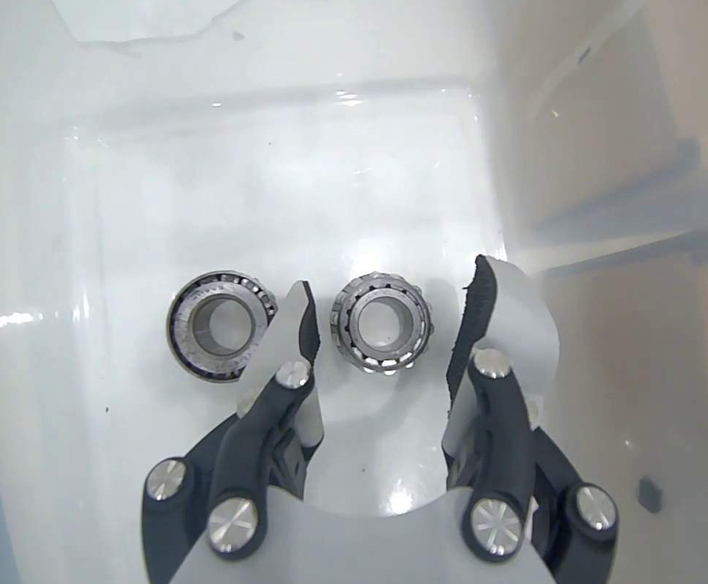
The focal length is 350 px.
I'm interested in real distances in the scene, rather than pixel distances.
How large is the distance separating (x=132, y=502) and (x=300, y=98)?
168 mm

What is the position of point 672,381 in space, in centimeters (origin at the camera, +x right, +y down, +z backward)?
(7.7, 2.2, -7.6)

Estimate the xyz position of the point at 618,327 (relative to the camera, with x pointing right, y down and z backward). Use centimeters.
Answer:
(7.4, 1.0, -9.2)

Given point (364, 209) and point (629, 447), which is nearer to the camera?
point (629, 447)

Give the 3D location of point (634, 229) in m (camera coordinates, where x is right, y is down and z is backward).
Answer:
(0.071, -0.016, -0.082)

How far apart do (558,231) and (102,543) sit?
0.662 feet

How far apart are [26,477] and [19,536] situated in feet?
0.081

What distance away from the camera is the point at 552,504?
0.222ft

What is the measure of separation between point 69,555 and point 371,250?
0.164 metres

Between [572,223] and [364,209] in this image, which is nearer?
[572,223]

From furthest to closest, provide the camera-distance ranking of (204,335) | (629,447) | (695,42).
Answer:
(204,335) > (629,447) > (695,42)

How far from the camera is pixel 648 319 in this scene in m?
0.082

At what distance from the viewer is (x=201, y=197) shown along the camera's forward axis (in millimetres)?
139

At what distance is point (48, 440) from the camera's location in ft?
0.435

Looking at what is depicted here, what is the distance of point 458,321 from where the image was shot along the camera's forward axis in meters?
0.140

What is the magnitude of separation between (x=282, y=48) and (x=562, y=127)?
96 mm

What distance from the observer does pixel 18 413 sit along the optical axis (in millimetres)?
133

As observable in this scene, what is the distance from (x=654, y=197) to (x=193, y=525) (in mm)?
122

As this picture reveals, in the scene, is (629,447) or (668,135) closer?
(668,135)

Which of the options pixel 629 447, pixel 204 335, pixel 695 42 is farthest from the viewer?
pixel 204 335

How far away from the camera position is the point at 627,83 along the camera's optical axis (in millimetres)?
77

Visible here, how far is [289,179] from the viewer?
14.0cm

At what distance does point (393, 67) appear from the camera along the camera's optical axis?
131 millimetres
